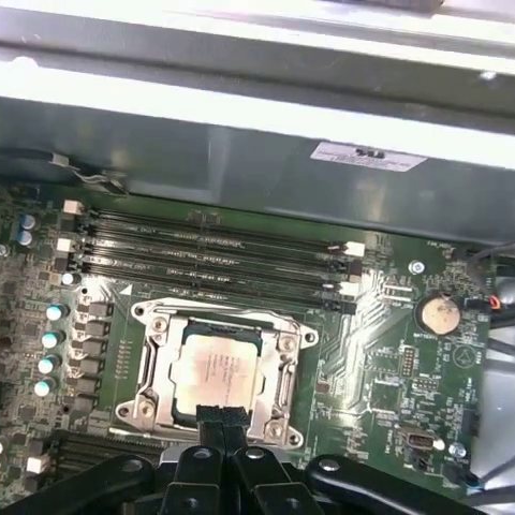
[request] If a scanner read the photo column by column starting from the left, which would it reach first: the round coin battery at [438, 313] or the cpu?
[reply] The cpu.
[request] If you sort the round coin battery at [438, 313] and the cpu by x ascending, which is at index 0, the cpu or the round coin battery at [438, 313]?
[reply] The cpu.
